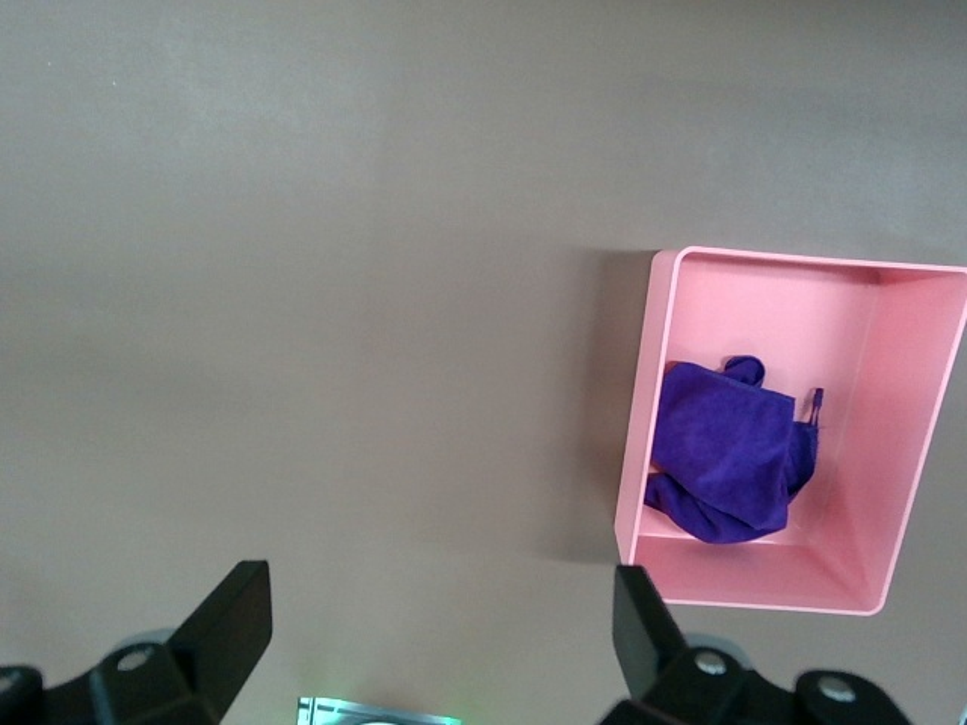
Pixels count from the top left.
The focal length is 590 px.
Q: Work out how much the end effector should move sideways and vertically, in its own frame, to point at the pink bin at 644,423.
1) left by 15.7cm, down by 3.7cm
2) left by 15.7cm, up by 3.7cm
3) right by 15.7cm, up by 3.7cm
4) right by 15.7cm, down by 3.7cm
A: 4
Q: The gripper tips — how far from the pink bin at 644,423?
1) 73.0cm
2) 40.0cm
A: 2
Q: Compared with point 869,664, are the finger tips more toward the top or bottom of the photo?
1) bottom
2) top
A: 2
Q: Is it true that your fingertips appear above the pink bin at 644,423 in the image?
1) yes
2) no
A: 2
